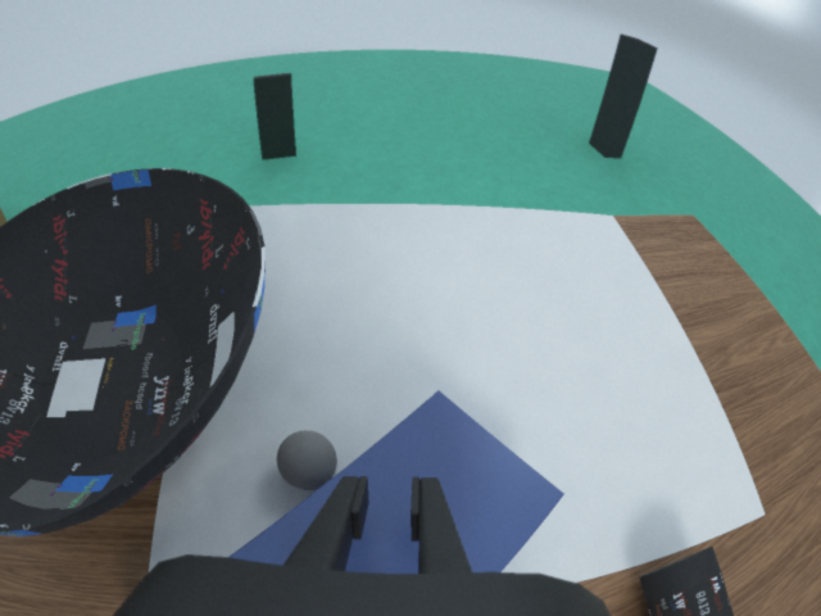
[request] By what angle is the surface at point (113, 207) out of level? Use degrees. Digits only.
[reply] 59
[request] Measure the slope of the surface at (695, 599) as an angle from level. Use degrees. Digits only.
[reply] 27
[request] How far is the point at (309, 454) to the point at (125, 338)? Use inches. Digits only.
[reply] 6.6
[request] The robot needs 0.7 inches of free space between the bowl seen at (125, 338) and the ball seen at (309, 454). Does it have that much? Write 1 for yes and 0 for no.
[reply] 1
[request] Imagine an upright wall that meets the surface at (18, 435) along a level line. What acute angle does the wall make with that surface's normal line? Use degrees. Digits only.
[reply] 35
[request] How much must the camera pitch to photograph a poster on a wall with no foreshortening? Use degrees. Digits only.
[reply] 47
